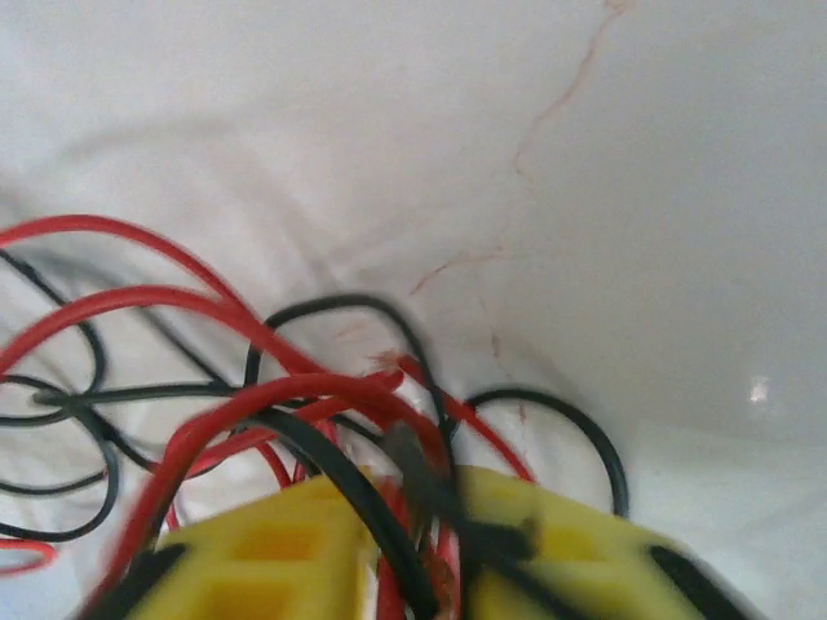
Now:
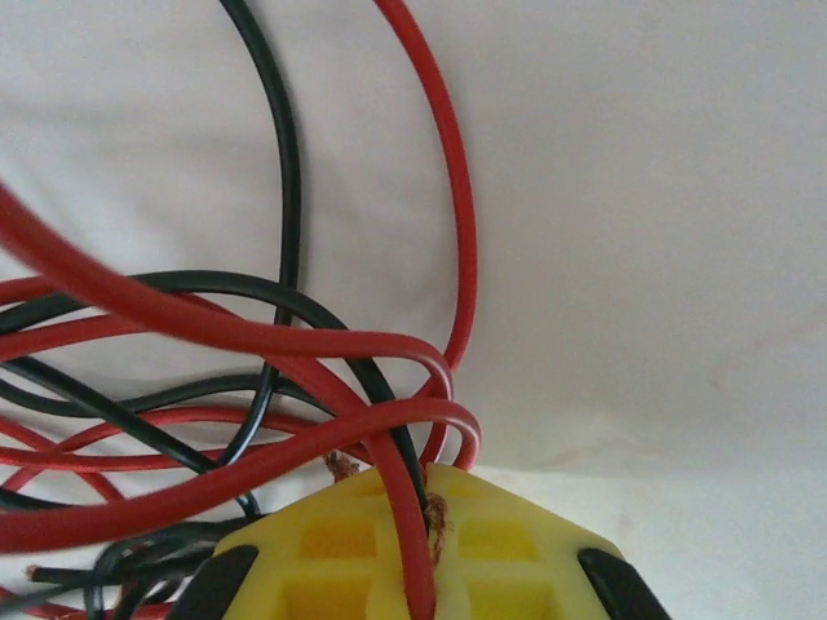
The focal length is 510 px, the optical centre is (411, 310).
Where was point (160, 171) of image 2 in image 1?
[93, 115]
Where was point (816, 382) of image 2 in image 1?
[615, 136]
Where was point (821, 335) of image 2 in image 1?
[598, 83]
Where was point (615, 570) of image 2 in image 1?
on the gripper
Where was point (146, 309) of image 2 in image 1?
on the gripper
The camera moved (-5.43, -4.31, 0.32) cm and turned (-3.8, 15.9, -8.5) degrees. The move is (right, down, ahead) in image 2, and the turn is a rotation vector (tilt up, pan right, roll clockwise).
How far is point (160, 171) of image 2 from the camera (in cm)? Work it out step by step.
Match in image 1: (93, 115)
Lens distortion: small
With the camera's turn undone = (93, 115) rotated by (3.8, -15.9, 8.5) degrees = (-120, -53)
Shift in x = -120 - 160 = -280 px
Pixels from centre = -120 - 411 = -531 px
Depth = (focal length · move right - pixels from centre · move ahead) / shift = (510 · (-5.43) - (-531) · 0.32) / (-280) = (-2769.3 - (-169.92)) / (-280) = -2599.38 / (-280) = 9.3 cm
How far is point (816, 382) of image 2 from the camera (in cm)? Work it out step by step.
Match in image 1: (615, 136)
Lens distortion: small
With the camera's turn undone = (615, 136) rotated by (3.8, -15.9, 8.5) degrees = (491, 132)
Shift in x = 491 - 816 = -325 px
Pixels from centre = 491 - 411 = 80 px
Depth = (focal length · move right - pixels from centre · move ahead) / shift = (510 · (-5.43) - 80 · 0.32) / (-325) = (-2769.3 - 25.6) / (-325) = -2794.9 / (-325) = 8.6 cm
